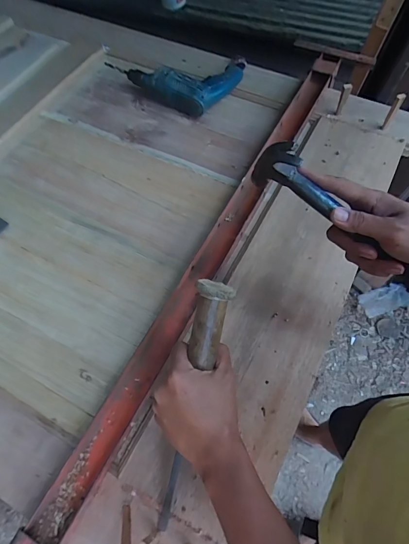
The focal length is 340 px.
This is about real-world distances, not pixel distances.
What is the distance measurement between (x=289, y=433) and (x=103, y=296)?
365 millimetres

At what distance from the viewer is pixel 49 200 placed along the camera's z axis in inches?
26.88

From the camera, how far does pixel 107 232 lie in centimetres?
64.2

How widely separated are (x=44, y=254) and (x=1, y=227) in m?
0.107

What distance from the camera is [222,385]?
37.5 cm

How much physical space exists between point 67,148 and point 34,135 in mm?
113

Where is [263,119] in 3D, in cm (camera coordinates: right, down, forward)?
(13.5, -35.1, 77.5)

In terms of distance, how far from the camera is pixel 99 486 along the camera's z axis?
449 millimetres

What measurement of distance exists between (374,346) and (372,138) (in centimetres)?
95.8

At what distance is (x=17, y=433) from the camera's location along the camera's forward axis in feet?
1.585

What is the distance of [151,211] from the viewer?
25.92 inches

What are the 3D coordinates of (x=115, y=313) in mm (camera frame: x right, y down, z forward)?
(-150, 70, 571)

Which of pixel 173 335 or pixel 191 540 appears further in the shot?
pixel 173 335

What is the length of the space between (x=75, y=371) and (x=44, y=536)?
205 mm

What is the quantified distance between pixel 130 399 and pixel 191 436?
0.168 metres

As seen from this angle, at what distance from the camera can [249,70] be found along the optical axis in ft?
2.719

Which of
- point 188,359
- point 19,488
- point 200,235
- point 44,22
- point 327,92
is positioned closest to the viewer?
point 188,359

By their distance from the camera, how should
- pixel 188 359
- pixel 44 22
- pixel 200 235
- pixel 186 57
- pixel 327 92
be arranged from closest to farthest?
pixel 188 359, pixel 200 235, pixel 327 92, pixel 186 57, pixel 44 22

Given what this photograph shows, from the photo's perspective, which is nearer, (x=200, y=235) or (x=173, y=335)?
(x=173, y=335)

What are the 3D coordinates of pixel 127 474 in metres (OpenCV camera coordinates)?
(-0.105, 0.275, 0.458)

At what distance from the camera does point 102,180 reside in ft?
2.309

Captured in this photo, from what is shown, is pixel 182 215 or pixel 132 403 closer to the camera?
pixel 132 403

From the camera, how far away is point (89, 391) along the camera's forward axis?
20.31 inches
